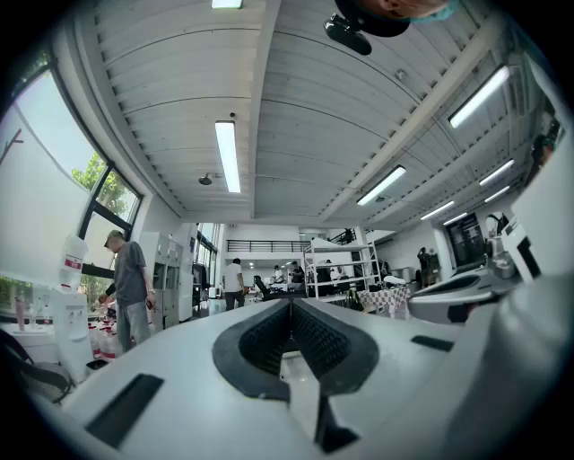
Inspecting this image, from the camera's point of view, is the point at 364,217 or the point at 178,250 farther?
the point at 364,217

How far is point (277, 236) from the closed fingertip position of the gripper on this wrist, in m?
5.376

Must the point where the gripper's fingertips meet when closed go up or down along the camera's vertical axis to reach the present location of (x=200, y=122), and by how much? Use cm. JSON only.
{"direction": "up", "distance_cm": 138.6}

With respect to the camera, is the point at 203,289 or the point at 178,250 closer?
the point at 178,250

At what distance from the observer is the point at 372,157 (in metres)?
1.900

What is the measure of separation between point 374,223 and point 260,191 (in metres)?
3.865

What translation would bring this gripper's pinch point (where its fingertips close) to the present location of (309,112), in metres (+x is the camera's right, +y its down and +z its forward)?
(0.243, -1.450, 1.171)

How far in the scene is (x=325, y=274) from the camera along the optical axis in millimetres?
3756

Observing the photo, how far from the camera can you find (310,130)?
1514mm

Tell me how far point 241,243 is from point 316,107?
4951 millimetres

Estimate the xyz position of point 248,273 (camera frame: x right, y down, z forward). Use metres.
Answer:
(-1.680, 1.794, 5.468)

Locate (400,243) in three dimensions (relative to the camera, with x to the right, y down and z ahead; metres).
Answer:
(4.751, 0.498, 4.774)

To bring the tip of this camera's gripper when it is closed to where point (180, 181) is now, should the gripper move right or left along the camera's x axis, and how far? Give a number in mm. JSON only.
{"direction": "left", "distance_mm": 2060}

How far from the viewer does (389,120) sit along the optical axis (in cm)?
125.4

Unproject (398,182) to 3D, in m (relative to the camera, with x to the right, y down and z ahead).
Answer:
(2.483, -1.095, 2.458)

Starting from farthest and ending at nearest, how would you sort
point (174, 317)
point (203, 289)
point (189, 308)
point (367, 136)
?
1. point (203, 289)
2. point (189, 308)
3. point (174, 317)
4. point (367, 136)

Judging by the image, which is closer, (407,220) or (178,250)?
(178,250)

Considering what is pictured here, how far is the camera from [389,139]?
1517mm

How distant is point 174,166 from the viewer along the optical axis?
1745mm

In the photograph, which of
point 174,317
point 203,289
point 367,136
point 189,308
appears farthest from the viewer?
point 203,289

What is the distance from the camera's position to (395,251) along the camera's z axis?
495.7 cm

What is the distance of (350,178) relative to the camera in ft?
7.937

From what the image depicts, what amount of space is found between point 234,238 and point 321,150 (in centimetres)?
457.2

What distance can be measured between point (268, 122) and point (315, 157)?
888 mm

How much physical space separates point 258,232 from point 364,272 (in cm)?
409.3

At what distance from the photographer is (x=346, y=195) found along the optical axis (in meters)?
2.666

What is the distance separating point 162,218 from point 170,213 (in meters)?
0.329
